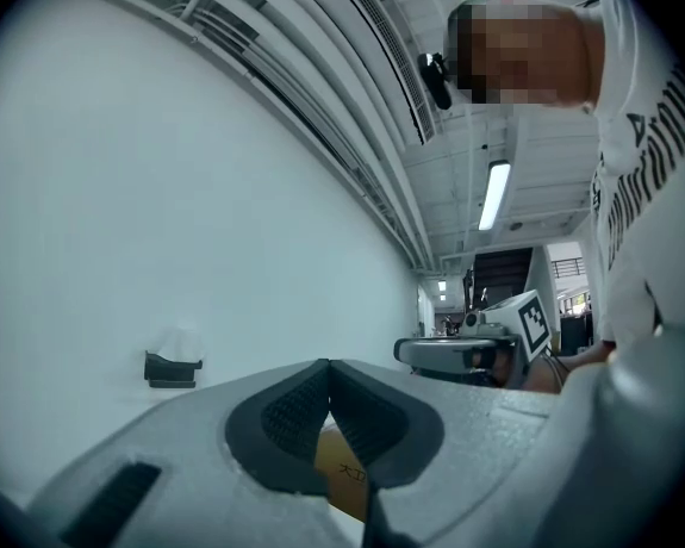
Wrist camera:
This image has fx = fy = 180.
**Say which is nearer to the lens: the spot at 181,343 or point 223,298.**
The spot at 181,343 is the nearer one.

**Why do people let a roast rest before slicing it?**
Resting lets the juices settle back into the meat so fewer run out when it is cut.

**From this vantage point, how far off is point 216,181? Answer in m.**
I'd estimate 0.598 meters.

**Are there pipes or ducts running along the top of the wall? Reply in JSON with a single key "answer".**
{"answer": "yes"}

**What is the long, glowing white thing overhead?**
A ceiling light

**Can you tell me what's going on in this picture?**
A wide-angle view past dark gripper jaws shows a person in a white patterned shirt leaning in beside a plain wall, with another device bearing a black-and-white square marker nearby.

